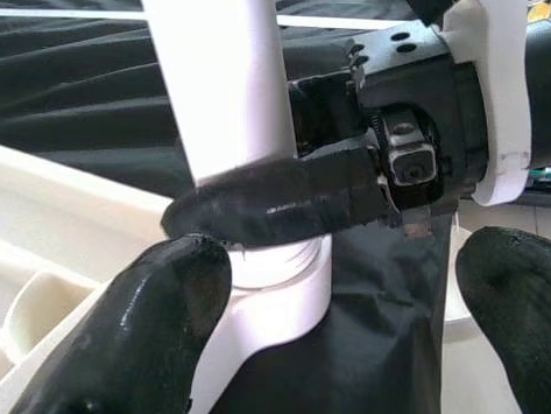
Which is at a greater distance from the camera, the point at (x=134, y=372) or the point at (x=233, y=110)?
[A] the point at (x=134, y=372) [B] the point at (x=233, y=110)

B

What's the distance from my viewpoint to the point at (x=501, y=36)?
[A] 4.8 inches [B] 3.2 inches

A

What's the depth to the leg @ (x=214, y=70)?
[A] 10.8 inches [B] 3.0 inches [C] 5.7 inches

C

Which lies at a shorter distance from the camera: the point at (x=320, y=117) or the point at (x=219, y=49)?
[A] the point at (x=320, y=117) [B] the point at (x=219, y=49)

B

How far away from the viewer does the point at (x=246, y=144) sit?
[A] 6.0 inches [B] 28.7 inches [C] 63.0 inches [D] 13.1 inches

A

